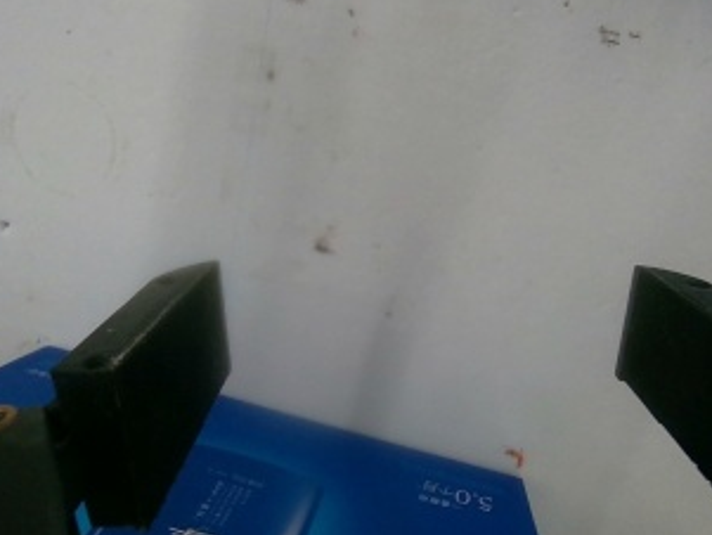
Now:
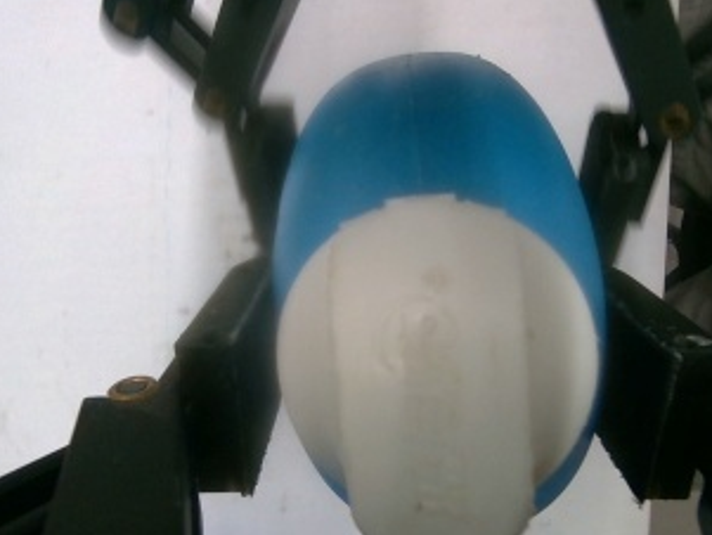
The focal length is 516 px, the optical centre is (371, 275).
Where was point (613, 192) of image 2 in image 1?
moved
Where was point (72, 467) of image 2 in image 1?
on the gripper
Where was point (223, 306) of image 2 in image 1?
on the gripper
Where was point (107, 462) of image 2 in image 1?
on the gripper
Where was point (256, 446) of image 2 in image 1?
on the gripper
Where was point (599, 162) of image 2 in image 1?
moved
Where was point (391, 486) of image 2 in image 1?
out of view
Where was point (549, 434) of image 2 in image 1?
out of view
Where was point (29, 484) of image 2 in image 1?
on the gripper
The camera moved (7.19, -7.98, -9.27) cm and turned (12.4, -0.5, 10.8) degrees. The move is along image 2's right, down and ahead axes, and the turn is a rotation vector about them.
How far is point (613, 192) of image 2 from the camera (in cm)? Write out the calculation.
Match in image 1: it moved, so can't triangulate
Depth by eye ≈ 11.2 cm
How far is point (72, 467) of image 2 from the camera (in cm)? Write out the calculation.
Match in image 1: it moves with the camera, so can't triangulate
Depth by eye ≈ 5.7 cm
